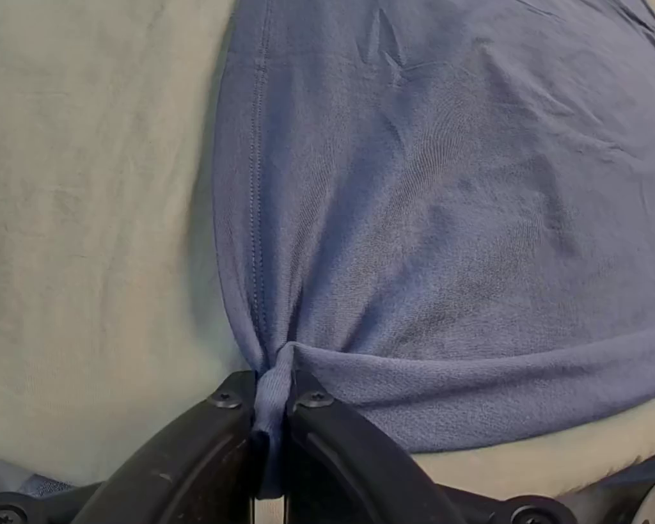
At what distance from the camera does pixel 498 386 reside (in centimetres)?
15.2

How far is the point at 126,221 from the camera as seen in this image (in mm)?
138

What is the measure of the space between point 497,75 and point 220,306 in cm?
21.3

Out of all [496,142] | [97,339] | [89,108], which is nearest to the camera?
[97,339]

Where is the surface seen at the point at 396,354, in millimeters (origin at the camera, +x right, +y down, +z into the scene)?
(29, 38, 147)

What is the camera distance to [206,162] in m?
0.153

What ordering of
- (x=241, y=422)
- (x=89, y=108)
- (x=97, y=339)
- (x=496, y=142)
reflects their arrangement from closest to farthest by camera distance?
(x=241, y=422)
(x=97, y=339)
(x=89, y=108)
(x=496, y=142)

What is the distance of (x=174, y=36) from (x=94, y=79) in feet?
0.173

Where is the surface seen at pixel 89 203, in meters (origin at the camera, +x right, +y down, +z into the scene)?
(-0.104, -0.024, 0.135)

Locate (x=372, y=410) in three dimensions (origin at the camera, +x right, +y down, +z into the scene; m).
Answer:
(0.020, 0.061, 0.142)

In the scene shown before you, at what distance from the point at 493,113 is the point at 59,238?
0.781 ft

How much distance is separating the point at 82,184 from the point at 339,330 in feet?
0.425

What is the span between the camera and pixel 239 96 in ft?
0.539

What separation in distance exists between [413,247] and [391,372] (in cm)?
5.5

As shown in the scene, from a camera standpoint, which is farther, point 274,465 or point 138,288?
point 138,288

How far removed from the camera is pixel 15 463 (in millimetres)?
103

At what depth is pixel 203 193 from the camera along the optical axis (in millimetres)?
149

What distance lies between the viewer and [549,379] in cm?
15.6

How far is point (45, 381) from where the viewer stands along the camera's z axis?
0.116 metres

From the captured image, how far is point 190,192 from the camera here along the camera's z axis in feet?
0.483

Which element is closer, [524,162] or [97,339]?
[97,339]

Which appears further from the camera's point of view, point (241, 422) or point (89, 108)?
point (89, 108)

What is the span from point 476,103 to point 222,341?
0.610ft
